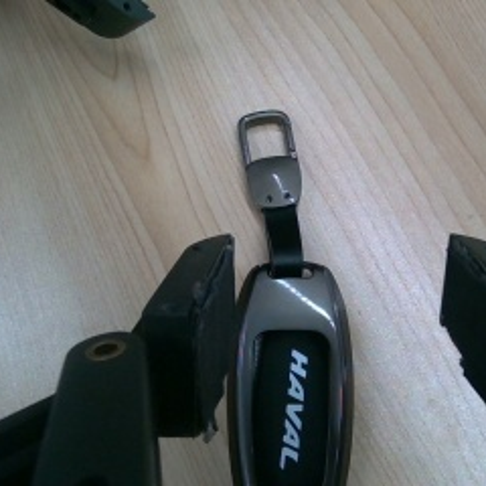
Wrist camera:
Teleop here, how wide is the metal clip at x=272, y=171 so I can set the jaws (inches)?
0.8 inches.
